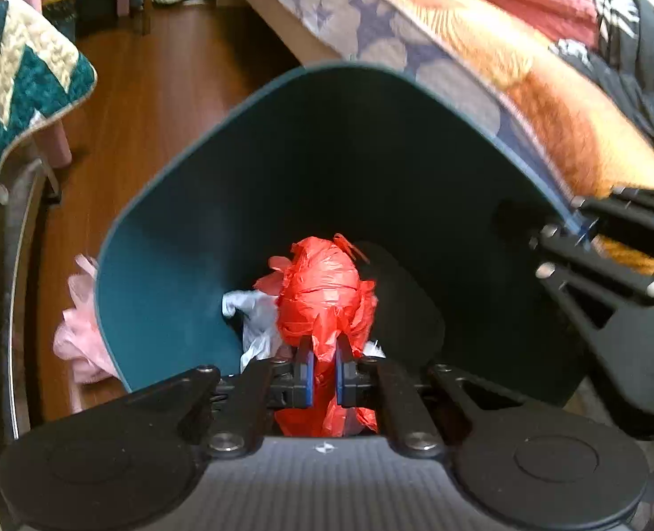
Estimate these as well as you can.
**Question:** Say the depth of the wooden floor at [150, 101]. Use millimeters.
**Answer:** Its depth is about 629 mm.

**Question:** what's the real distance the crumpled red plastic bag at [327, 293] to the spot at [58, 262]
Use millimeters.
**Answer:** 473 mm or so.

**Question:** Tell me the distance from the camera to the pink bag at [80, 337]. Use millimeters.
**Answer:** I'd estimate 287 mm.

**Question:** I need to know if the crumpled red plastic bag at [327, 293] is closer than 60 mm to the camera. Yes or no?
**Answer:** No.

**Question:** Can you tell if the spot at [82, 354] is more than 600 mm away from the camera? Yes or no?
**Answer:** No.

